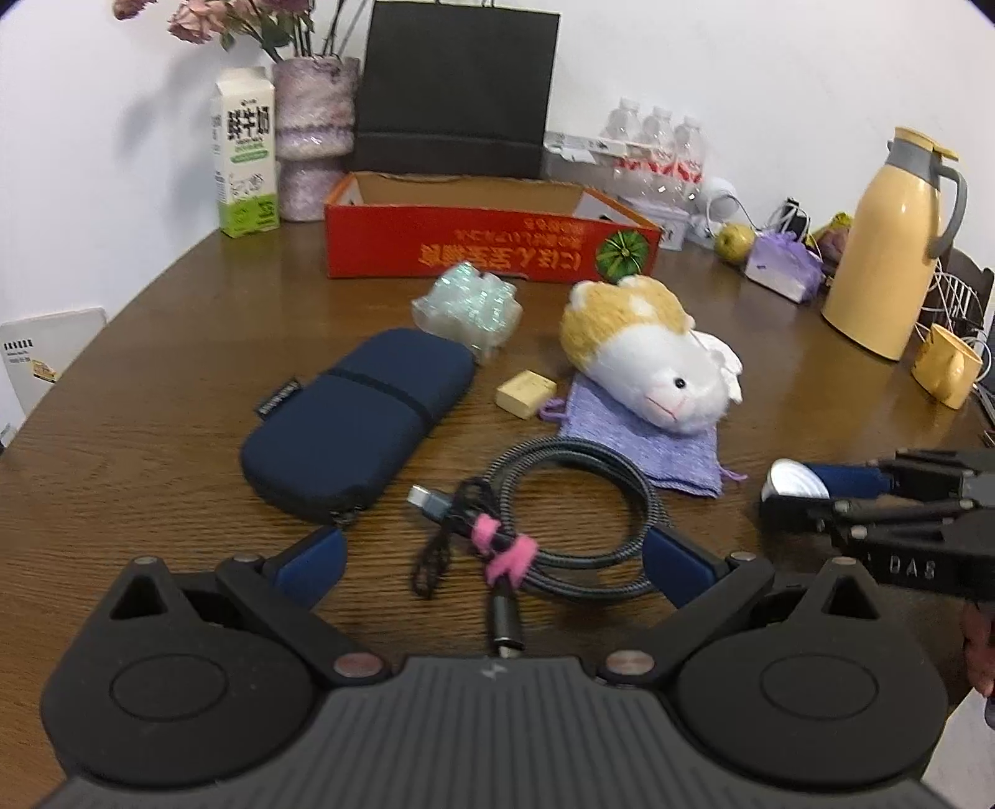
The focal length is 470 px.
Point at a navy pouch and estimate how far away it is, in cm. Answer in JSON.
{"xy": [329, 442], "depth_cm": 19.0}
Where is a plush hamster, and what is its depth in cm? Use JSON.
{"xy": [630, 335], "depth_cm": 25.3}
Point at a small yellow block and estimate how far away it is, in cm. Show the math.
Position in the image: (527, 391)
Edge pixels: (511, 379), (540, 407)
Span in pixels = √((540 - 511)² + (407 - 379)²) = 40 px
Real span ≈ 2.4 cm
Depth = focal length × real span / span in pixels = 470 × 2.4 / 40 = 28.2 cm
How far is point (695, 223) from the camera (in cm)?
72.4
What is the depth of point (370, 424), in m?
0.201
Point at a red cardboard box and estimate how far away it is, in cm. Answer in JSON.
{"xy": [388, 226], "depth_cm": 37.7}
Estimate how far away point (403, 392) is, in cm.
22.1
